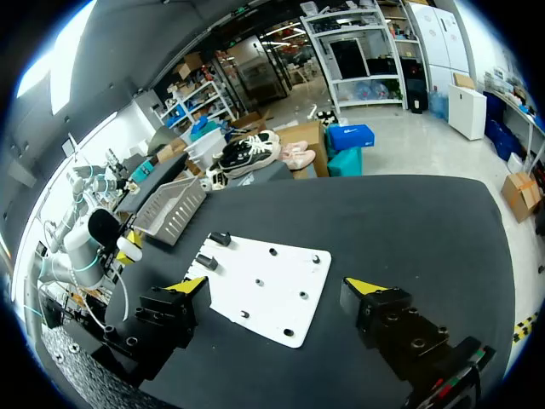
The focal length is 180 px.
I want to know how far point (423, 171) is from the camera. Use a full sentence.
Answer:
Point (423, 171) sits 114.8 centimetres from the camera.
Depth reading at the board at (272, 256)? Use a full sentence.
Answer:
The estimated depth of the board at (272, 256) from the camera is 31.2 centimetres.
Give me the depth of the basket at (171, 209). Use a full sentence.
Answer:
In camera coordinates, the basket at (171, 209) has a depth of 47.0 centimetres.
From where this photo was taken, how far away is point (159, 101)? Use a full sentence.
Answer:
Point (159, 101) is at a depth of 370.1 centimetres.
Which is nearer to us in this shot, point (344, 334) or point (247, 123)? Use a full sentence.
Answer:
From the camera's viewpoint, the closer of point (344, 334) and point (247, 123) is point (344, 334).
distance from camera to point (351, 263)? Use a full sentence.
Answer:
The photo places point (351, 263) at a depth of 25.3 centimetres.
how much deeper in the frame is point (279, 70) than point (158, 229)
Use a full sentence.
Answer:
Relative to point (158, 229), point (279, 70) is further back by 333.8 centimetres.
